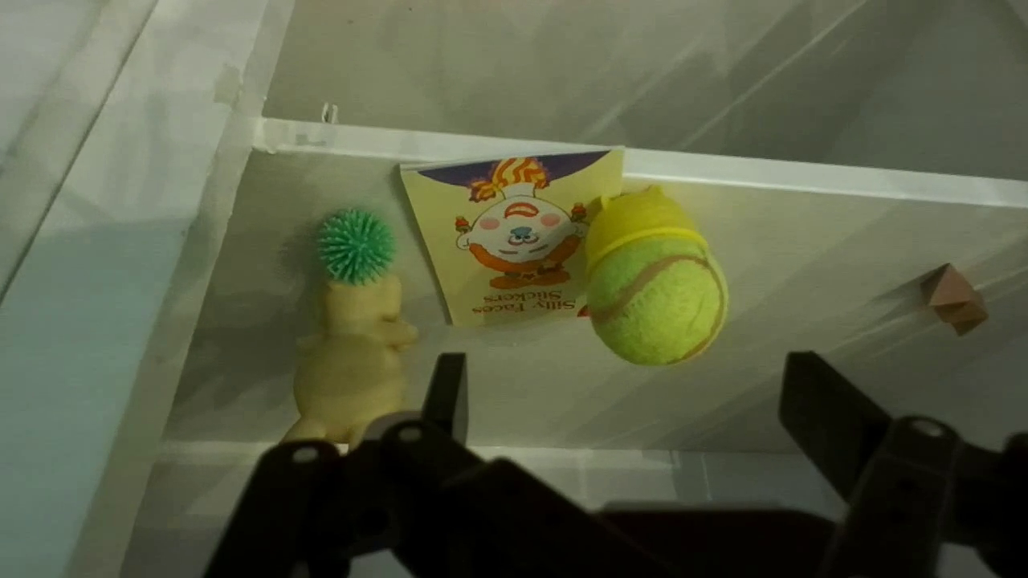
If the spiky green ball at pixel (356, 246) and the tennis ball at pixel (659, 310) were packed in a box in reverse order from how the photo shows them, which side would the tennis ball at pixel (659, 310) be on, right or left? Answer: left
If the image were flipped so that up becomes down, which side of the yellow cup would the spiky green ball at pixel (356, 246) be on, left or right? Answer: left
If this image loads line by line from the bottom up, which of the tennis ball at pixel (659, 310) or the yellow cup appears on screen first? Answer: the tennis ball
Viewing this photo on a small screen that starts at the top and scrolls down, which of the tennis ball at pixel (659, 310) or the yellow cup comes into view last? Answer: the tennis ball
